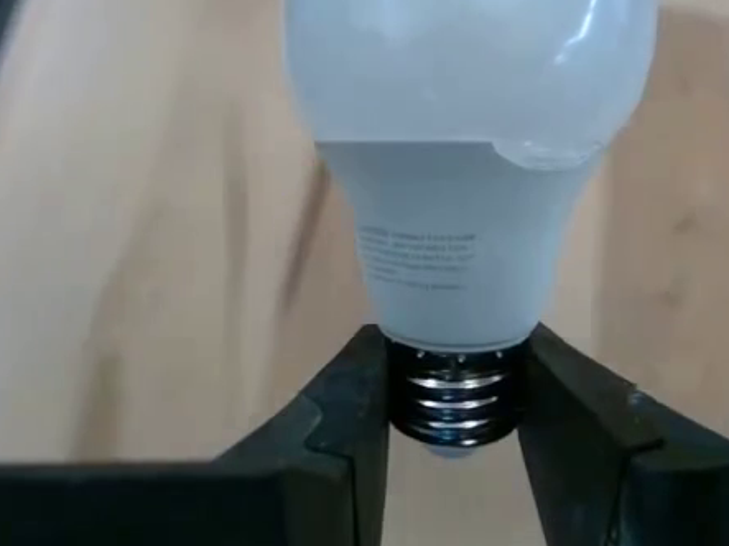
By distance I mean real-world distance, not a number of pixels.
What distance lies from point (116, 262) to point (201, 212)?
2.8cm

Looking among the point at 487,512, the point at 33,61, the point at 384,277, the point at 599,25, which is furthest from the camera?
the point at 33,61

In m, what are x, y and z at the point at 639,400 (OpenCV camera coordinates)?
(0.037, 0.017, 0.068)

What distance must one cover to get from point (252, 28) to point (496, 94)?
138 mm

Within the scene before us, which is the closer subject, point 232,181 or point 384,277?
point 384,277

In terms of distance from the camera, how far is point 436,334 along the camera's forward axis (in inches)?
3.22

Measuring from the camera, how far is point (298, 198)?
16.0 cm

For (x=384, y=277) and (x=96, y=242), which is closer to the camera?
(x=384, y=277)

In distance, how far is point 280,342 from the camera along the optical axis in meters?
0.150

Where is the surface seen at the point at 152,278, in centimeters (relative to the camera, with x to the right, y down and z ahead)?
(-6.0, 0.2, 15.6)

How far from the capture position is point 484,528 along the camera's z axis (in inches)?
5.49

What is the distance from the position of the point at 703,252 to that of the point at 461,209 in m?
0.126

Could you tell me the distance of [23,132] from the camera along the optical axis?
0.558 ft

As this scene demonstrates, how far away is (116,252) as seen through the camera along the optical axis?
15.9 centimetres

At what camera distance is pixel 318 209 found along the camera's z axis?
6.24 inches

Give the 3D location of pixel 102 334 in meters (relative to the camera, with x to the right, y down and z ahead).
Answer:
(-0.072, 0.017, 0.153)

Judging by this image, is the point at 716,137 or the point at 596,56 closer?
the point at 596,56

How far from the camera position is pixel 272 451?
0.062 meters

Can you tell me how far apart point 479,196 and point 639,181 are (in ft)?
0.395

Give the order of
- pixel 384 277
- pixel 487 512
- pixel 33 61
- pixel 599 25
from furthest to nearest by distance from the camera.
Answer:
pixel 33 61 > pixel 487 512 > pixel 384 277 > pixel 599 25

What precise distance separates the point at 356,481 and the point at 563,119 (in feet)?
0.166

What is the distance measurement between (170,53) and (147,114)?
0.022 meters

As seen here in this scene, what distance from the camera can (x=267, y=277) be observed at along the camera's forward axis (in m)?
0.155
